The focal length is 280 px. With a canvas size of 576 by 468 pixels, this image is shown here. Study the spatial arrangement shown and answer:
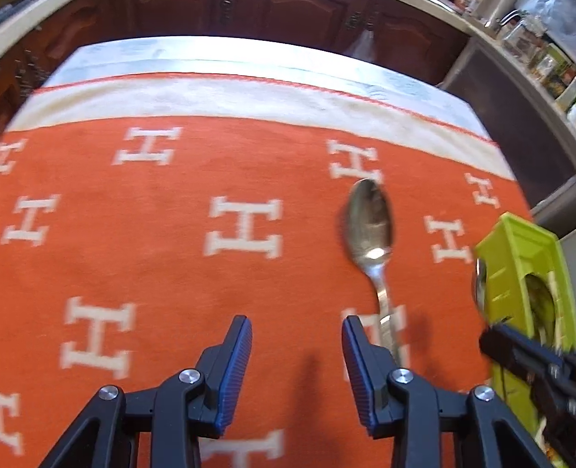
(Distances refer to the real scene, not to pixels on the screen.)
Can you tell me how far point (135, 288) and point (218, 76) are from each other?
229 millimetres

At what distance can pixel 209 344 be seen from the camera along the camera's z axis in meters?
0.14

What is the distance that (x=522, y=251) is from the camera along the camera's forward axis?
0.734 ft

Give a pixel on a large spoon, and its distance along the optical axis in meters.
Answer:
(371, 228), 0.183 meters

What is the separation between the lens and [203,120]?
223mm

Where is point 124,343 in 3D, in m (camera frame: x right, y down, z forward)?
(-0.093, 0.060, 0.132)

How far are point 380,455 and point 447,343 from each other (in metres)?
0.10

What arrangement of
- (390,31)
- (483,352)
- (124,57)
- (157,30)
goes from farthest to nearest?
(390,31)
(157,30)
(124,57)
(483,352)

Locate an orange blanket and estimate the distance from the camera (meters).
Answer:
(168, 279), 0.156 meters

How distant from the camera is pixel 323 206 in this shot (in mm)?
204

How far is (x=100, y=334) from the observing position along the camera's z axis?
13.0 cm

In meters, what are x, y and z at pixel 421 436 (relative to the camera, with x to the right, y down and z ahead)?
(0.032, 0.049, 0.049)

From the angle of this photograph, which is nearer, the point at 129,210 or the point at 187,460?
the point at 187,460

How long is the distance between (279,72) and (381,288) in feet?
0.86

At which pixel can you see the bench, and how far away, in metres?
(259, 52), 0.309 metres

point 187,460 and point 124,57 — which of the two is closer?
point 187,460

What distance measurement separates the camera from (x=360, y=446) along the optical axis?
5.09 inches

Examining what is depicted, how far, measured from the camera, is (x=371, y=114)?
280 mm

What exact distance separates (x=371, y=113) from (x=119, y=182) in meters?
0.26

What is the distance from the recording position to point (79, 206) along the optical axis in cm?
16.2
